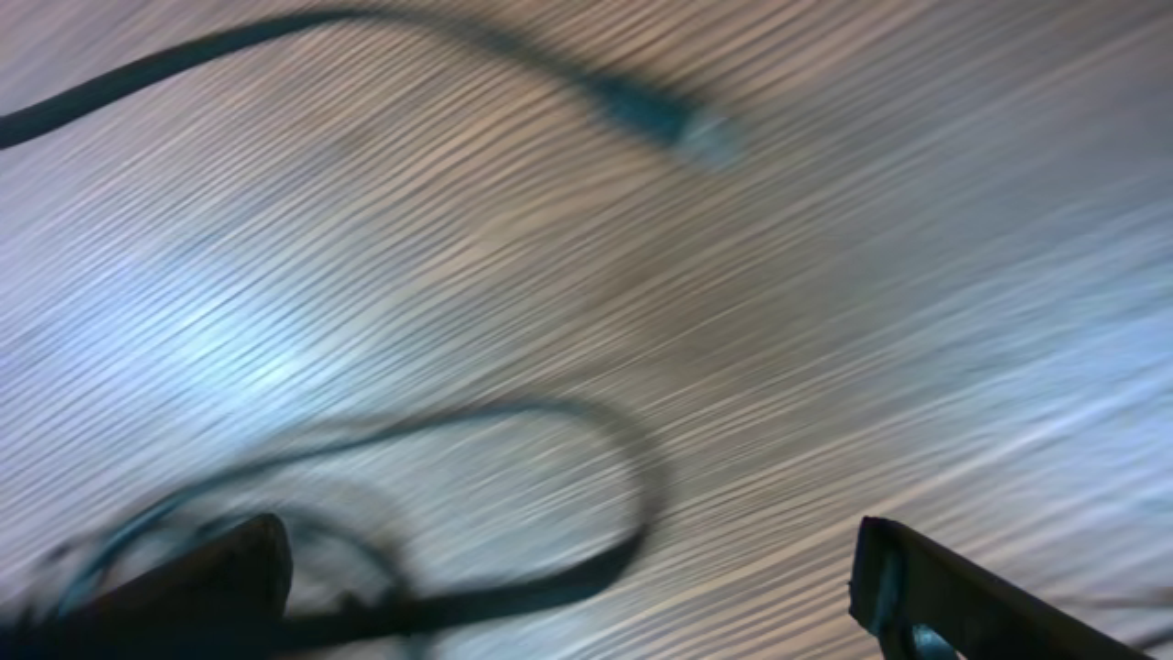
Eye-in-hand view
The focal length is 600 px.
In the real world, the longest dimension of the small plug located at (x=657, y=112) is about 46 millimetres.
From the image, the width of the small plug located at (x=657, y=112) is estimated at 14 millimetres.
